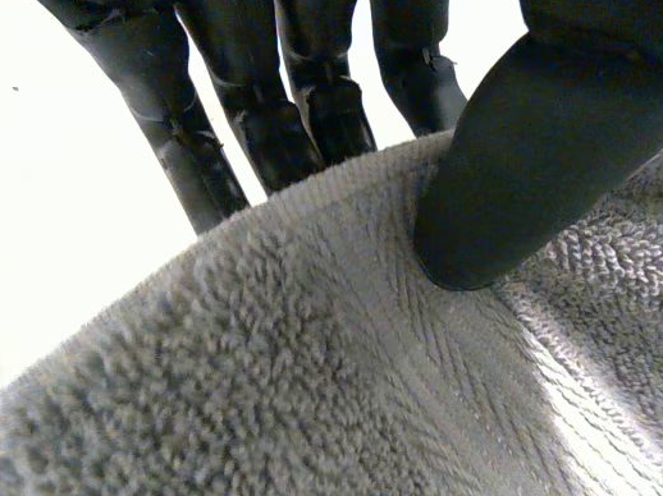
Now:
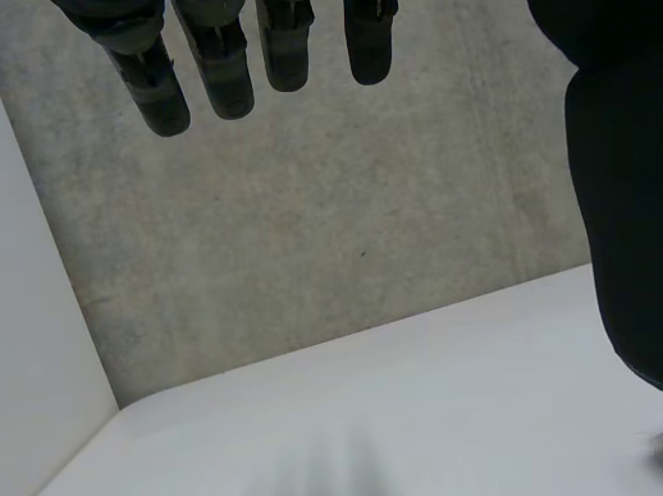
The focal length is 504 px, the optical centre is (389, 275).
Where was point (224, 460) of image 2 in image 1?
out of view
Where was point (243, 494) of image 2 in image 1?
out of view
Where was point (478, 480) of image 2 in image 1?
out of view
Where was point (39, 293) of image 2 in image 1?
out of view
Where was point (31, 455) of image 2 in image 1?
out of view
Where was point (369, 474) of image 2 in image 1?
out of view
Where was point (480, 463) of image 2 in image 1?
out of view
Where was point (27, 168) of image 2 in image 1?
out of view
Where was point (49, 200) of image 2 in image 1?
out of view
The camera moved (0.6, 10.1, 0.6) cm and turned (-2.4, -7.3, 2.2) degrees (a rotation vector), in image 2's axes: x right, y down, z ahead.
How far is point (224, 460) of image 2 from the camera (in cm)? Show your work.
Match in image 1: out of view, so can't triangulate
Depth by eye ~ 39.8 cm
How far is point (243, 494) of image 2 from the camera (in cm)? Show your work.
Match in image 1: out of view, so can't triangulate
Depth by eye ~ 33.9 cm
